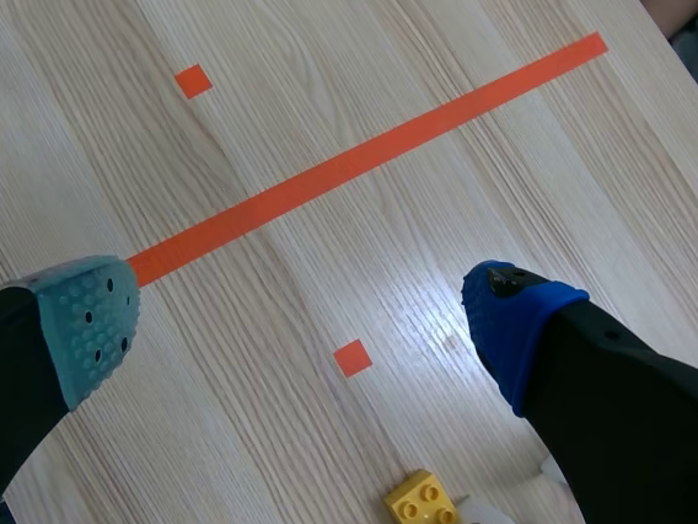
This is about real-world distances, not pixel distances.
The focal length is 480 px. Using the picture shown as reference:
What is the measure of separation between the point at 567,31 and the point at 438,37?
12.1 cm

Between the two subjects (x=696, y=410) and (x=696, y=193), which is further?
(x=696, y=193)

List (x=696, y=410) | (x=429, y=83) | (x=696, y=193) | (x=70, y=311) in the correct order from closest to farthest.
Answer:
(x=696, y=410) < (x=70, y=311) < (x=429, y=83) < (x=696, y=193)

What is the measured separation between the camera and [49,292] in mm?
90

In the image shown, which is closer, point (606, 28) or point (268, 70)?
point (268, 70)

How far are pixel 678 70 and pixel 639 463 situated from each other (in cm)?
47.9

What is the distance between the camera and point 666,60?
1.399 ft

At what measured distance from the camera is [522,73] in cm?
39.2

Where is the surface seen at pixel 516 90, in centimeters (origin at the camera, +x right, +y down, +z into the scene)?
(13.5, -13.8, 38.7)

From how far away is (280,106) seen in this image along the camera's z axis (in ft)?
1.126

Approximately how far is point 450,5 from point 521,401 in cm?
37.7

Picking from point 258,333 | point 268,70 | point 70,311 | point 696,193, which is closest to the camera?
point 70,311

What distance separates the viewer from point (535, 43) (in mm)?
401

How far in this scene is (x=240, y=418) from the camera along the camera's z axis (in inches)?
11.61

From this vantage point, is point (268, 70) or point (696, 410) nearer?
point (696, 410)

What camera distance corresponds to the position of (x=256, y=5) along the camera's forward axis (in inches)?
14.03

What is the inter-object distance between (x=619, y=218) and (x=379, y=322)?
21.8 cm

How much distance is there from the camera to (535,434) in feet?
1.085

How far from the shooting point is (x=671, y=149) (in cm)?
40.7

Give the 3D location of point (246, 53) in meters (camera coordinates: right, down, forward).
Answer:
(-0.074, -0.151, 0.347)

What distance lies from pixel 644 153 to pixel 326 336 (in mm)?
309

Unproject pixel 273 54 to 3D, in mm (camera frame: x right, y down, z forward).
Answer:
(-55, -152, 351)

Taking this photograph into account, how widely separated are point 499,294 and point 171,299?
24.2cm
